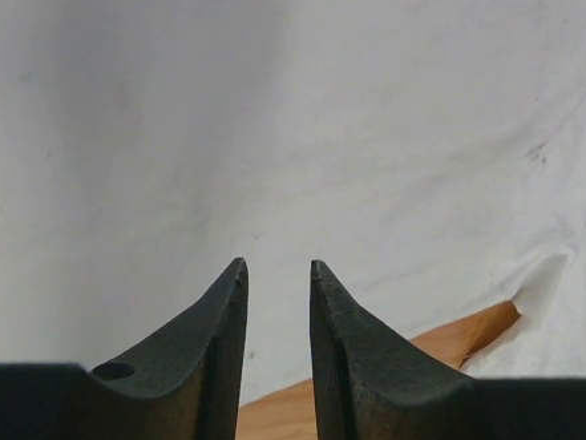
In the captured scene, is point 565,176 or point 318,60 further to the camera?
point 565,176

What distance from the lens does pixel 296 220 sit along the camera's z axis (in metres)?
0.263

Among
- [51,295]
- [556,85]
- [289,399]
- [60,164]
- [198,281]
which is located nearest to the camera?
[60,164]

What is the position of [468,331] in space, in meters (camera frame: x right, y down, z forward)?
(0.121, 0.077, 0.363)

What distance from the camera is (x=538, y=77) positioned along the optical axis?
28.5cm

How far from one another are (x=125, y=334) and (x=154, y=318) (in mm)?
16

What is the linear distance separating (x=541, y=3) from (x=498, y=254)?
15.2 centimetres

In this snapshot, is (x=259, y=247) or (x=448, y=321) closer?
(x=259, y=247)

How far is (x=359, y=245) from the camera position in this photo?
28.7cm

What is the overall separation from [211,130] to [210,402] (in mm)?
167

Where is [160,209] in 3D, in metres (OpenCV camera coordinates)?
(-0.059, -0.005, 0.230)

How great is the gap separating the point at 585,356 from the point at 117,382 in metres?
0.468

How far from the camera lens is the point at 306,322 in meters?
0.296

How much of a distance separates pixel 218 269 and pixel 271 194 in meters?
0.046

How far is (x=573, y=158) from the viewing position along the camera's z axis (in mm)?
325

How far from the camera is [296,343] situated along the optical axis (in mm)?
301

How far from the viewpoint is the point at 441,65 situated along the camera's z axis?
257 mm

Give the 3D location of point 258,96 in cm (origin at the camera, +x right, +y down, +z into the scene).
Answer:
(-1.5, -5.4, 22.6)

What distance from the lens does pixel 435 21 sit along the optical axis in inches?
9.60

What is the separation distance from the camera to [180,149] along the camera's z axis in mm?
222

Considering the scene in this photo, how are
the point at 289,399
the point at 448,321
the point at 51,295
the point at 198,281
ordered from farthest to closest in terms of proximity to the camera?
the point at 448,321 → the point at 289,399 → the point at 198,281 → the point at 51,295

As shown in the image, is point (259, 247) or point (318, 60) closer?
point (318, 60)

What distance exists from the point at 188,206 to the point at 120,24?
8.3cm
